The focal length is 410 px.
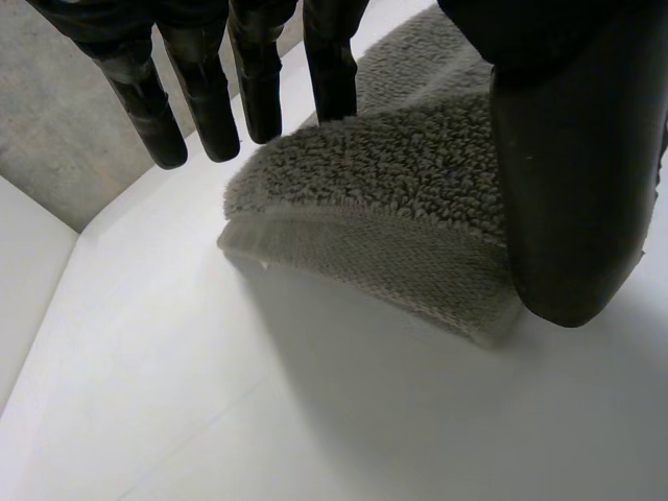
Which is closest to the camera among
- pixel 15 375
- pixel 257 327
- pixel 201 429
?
pixel 201 429

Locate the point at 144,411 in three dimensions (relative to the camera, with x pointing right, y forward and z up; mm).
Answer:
(-89, 190, -74)

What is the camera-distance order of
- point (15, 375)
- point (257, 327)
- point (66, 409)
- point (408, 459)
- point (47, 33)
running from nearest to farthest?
point (408, 459) → point (257, 327) → point (66, 409) → point (15, 375) → point (47, 33)

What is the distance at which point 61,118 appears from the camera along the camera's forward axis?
549 mm

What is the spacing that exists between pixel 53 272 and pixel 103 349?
0.938ft

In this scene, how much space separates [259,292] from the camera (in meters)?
0.201

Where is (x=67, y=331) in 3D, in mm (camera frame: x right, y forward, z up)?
(-221, 336, -64)

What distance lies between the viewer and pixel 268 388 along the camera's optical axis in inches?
5.96

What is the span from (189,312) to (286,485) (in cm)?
13.6

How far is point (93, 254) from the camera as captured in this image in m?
0.457

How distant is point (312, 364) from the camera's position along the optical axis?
147 millimetres

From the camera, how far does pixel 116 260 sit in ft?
1.268

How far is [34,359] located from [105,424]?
194 millimetres

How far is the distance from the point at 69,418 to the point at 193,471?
134 mm

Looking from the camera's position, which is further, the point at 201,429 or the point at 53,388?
the point at 53,388

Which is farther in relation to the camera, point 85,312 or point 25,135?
point 25,135

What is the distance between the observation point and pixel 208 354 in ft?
0.627

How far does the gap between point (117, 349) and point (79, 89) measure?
17.72 inches

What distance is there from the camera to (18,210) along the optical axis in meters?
0.517

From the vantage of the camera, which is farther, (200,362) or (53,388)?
(53,388)

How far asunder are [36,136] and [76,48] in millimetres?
130

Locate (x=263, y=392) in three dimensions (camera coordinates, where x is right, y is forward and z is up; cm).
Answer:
(-2.6, 15.2, -5.2)

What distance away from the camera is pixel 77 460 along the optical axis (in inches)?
7.67
